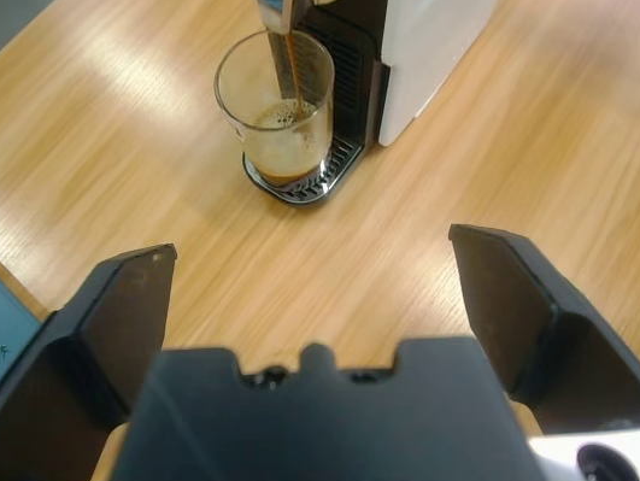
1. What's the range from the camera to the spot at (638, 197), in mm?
Somewhere near 302mm.
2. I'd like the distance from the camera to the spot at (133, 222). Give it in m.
0.312m from the camera.
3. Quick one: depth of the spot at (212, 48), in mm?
It's roughly 372mm from the lens.
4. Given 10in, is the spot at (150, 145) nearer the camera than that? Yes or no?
No.
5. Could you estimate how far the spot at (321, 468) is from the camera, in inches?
About 1.6in.
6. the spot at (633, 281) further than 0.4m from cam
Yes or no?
No.
